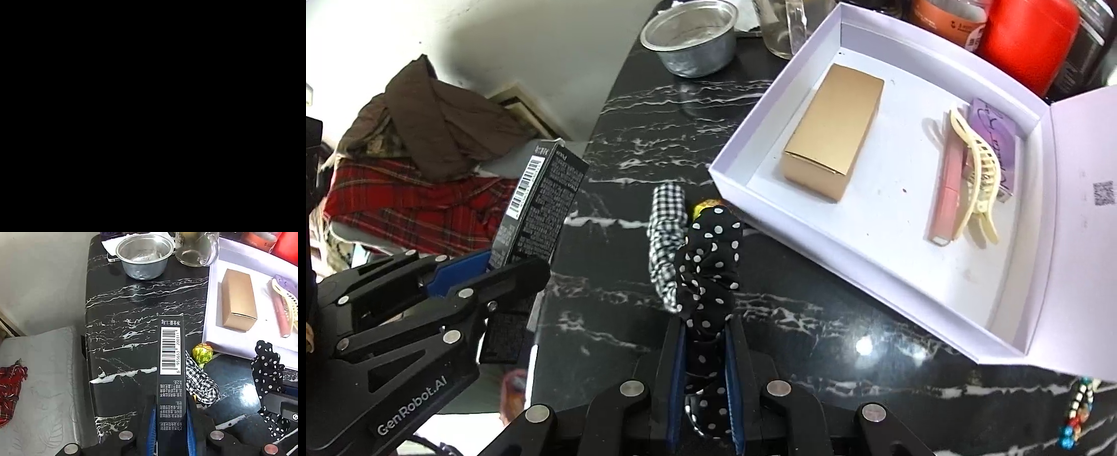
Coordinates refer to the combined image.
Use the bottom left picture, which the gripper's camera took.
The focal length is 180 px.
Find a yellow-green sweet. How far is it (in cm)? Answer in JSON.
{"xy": [202, 353], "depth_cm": 22.6}
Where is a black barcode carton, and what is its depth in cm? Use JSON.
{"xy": [171, 378], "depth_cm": 10.8}
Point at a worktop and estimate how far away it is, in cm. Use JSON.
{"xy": [140, 302], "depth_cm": 28.1}
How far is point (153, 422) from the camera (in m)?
0.096
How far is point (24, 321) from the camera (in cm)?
55.6
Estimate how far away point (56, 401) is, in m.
0.468
